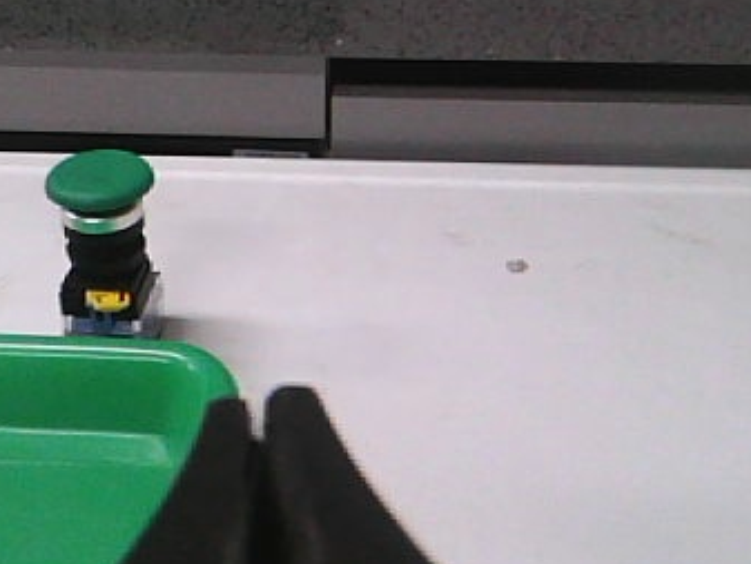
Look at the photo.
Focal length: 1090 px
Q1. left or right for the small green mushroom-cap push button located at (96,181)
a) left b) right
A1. a

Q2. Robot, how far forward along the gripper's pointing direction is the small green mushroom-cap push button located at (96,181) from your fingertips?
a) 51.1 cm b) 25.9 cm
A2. b

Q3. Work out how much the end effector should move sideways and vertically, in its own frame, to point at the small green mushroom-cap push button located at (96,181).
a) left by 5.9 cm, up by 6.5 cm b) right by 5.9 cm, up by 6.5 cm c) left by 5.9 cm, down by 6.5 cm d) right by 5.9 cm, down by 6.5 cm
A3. c

